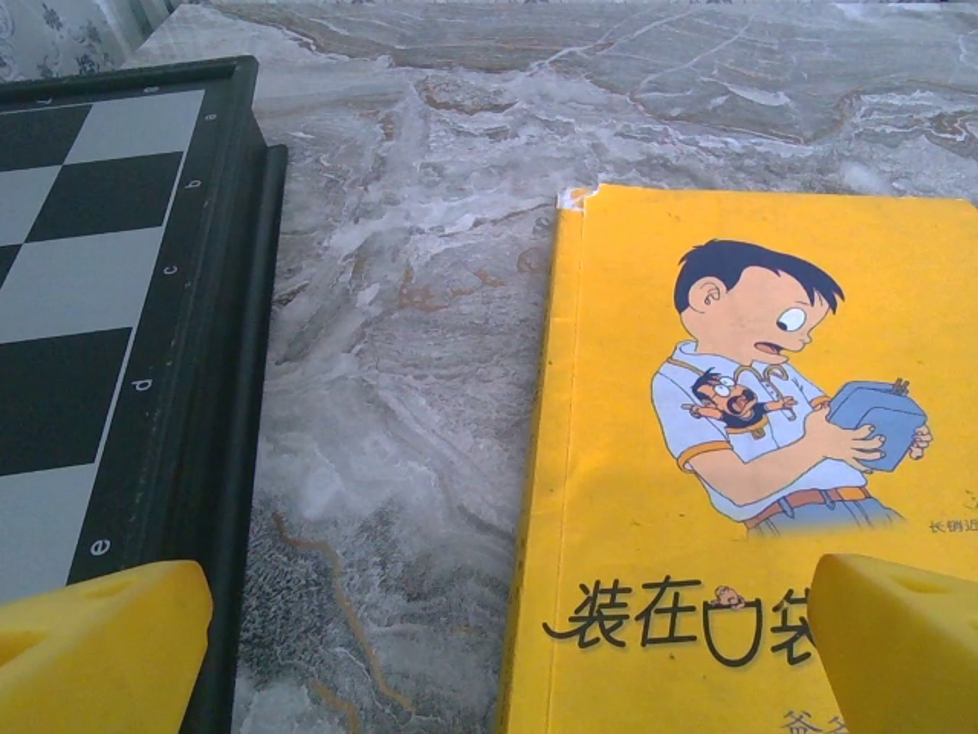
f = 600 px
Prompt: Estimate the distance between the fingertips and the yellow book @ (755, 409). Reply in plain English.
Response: It's 10.1 cm.

